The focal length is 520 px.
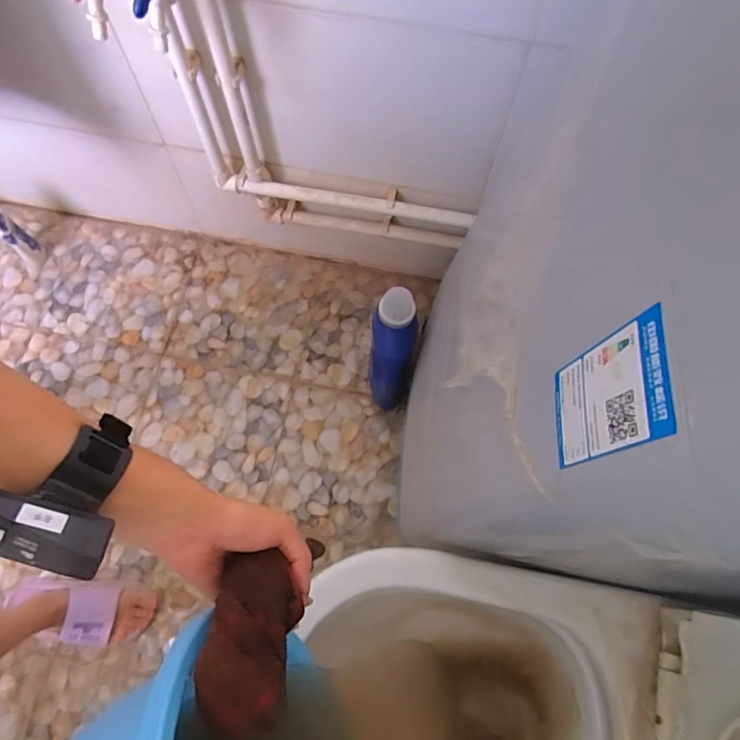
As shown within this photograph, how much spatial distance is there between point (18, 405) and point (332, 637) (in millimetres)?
456

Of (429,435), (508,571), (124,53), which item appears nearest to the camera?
(508,571)

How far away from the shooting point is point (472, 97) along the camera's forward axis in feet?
2.632

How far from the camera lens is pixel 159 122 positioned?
928 millimetres

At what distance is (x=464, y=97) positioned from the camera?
80.7cm

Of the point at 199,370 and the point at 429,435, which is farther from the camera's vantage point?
the point at 199,370

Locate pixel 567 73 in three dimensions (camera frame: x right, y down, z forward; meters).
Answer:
(0.270, -0.406, 0.721)

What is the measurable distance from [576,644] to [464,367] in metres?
0.361

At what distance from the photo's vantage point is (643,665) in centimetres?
59.1

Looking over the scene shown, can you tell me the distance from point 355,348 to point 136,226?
0.616 metres

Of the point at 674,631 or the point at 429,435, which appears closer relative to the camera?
the point at 674,631

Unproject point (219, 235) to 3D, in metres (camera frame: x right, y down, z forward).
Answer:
(-0.360, -0.323, 1.246)

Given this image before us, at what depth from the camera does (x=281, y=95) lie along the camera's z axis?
2.845 feet

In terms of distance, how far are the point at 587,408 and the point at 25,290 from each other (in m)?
1.317

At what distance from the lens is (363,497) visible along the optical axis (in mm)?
1072

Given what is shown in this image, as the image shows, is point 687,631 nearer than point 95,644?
Yes

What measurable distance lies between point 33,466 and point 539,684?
0.709 meters

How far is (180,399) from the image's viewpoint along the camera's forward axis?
113.7 centimetres

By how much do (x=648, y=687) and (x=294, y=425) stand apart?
0.757m

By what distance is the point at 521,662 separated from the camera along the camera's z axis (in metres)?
0.743

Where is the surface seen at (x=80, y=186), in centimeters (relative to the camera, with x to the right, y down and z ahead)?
(-65.5, -41.5, 117.4)

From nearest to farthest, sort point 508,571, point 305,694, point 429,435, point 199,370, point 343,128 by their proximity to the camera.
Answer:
1. point 305,694
2. point 508,571
3. point 343,128
4. point 429,435
5. point 199,370

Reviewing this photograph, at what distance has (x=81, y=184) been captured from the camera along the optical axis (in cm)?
116.2
